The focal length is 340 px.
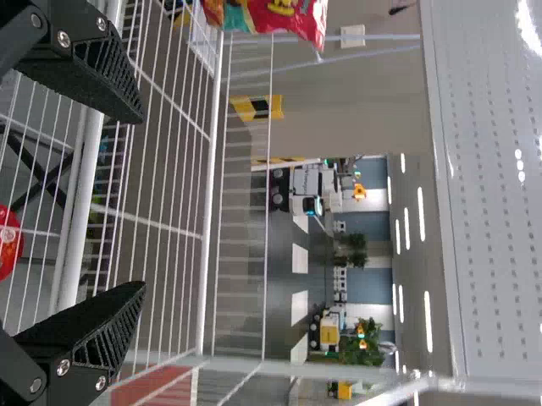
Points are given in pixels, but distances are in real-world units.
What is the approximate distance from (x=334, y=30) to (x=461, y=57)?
4.531ft

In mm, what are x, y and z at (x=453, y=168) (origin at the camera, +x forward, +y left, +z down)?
(465, -250, -45)

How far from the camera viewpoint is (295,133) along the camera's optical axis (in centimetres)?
197.0

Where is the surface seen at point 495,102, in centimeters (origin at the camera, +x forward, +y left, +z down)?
(47.5, -31.8, -14.2)

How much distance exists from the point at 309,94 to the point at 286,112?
0.472ft

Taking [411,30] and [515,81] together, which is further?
[411,30]

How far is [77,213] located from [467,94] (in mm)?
522

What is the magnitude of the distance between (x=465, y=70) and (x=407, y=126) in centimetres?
143.4

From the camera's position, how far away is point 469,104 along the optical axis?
0.48 metres

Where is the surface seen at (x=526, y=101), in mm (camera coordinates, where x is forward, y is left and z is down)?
(468, -356, -142)

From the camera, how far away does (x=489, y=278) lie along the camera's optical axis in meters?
0.43

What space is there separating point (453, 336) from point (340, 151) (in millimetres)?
1899

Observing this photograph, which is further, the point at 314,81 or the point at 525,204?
the point at 314,81

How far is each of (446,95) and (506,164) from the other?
0.427ft

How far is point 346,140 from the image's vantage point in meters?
2.04

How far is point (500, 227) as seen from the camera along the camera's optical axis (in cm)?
43.7

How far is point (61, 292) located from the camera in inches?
10.63

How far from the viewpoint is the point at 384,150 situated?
2.18 metres

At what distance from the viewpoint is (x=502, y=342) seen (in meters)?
0.41

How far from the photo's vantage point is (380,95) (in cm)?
157.2

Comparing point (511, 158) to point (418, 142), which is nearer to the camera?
point (511, 158)
